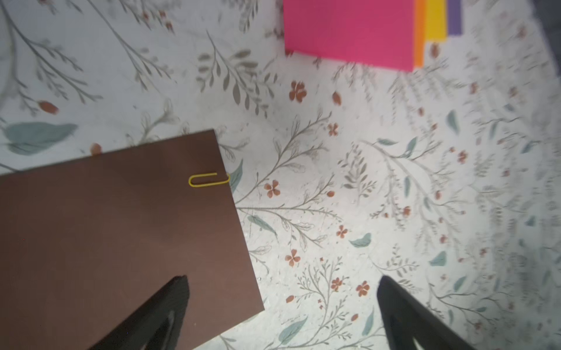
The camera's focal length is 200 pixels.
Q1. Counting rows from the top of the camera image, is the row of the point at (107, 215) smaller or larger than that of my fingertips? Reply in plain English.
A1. The row number is smaller for the point at (107, 215).

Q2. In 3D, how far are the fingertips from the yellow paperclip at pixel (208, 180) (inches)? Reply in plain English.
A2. It's 3.5 inches.

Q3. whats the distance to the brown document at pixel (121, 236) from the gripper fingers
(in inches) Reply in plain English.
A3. Approximately 4.5 inches.

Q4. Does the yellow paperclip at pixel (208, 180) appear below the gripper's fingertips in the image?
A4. No.

